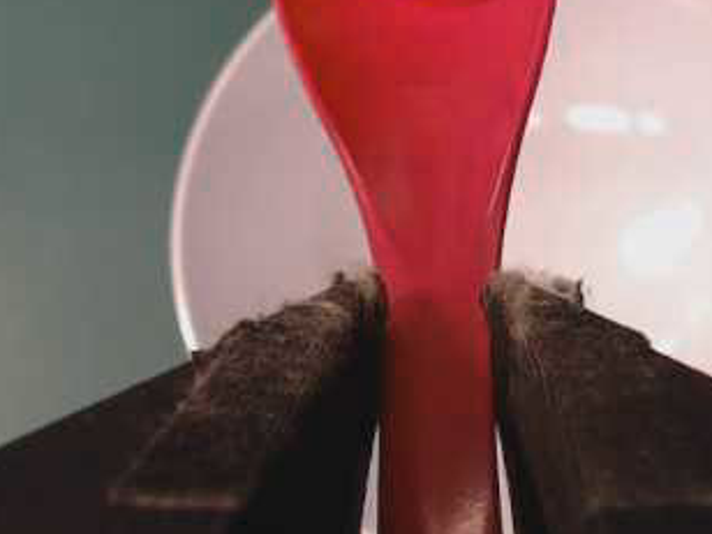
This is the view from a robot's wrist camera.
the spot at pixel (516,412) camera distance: 130 millimetres
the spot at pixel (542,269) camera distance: 372 millimetres
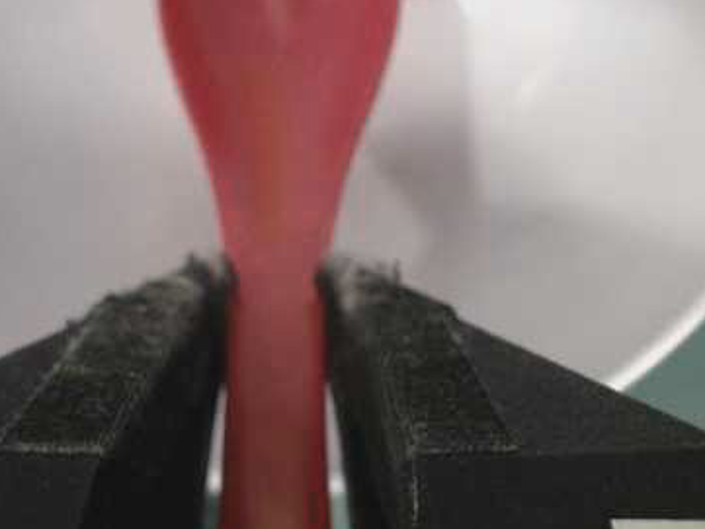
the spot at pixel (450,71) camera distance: 204 millimetres
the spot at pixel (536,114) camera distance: 197 millimetres
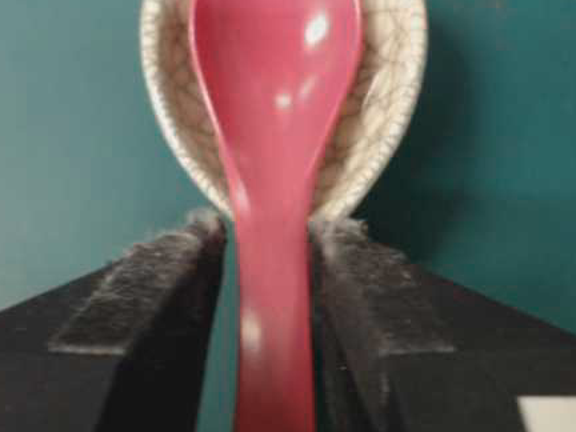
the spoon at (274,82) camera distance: 190 millimetres
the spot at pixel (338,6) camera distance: 194 millimetres
